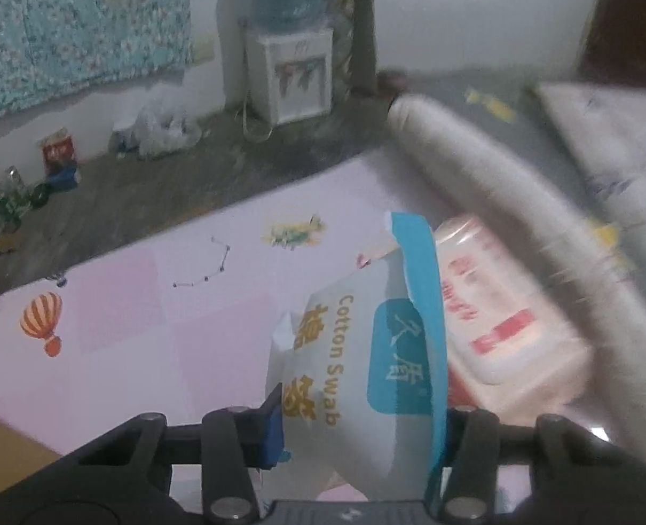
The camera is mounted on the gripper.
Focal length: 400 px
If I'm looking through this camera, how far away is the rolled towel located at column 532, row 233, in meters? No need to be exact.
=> 0.30
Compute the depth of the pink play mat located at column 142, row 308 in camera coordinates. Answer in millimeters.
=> 347
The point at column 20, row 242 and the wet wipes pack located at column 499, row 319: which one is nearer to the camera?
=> wet wipes pack located at column 499, row 319
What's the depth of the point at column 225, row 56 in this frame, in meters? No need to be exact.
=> 1.43
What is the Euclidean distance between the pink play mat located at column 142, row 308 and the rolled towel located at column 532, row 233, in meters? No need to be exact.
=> 0.35
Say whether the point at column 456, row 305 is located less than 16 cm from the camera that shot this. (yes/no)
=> No
